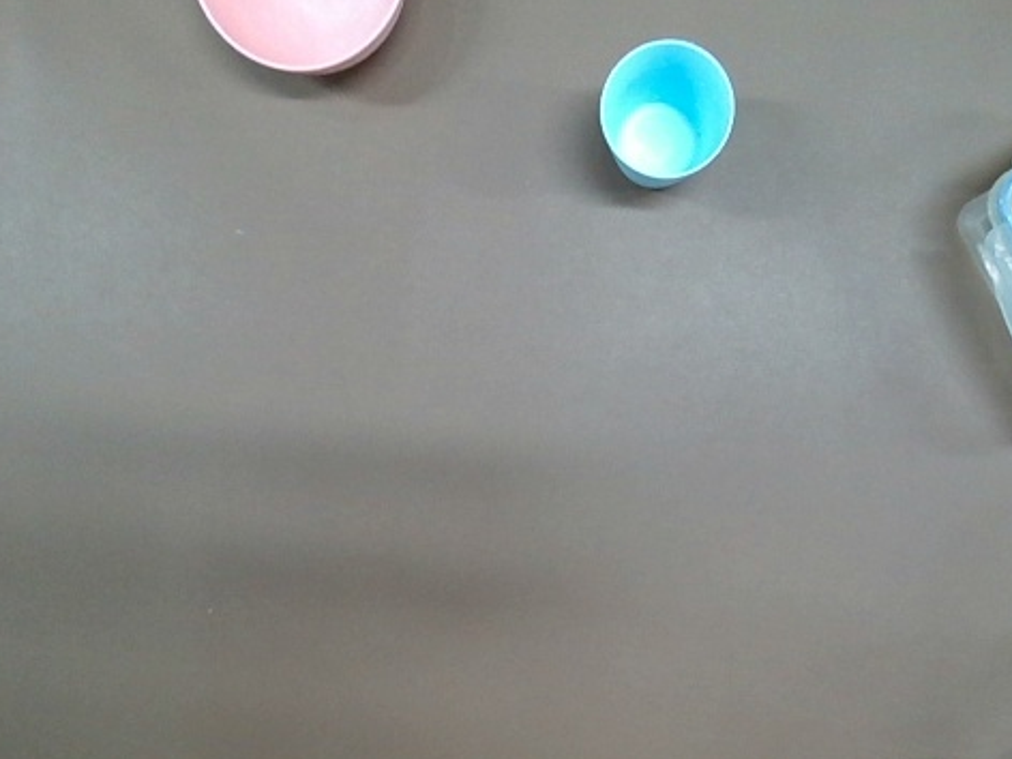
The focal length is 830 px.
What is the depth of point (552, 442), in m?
0.582
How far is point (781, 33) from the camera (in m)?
0.532
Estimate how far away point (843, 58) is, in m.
0.532
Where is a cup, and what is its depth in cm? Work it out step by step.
Pixel: (665, 95)
Endpoints: (636, 47), (697, 170)
Size in pixels = sqrt((697 - 636)^2 + (170 - 47)^2) = 137 px
Real size: about 8.5 cm
Distance from the camera = focal length * real size / size in pixels = 830 * 8.5 / 137 = 51.5 cm
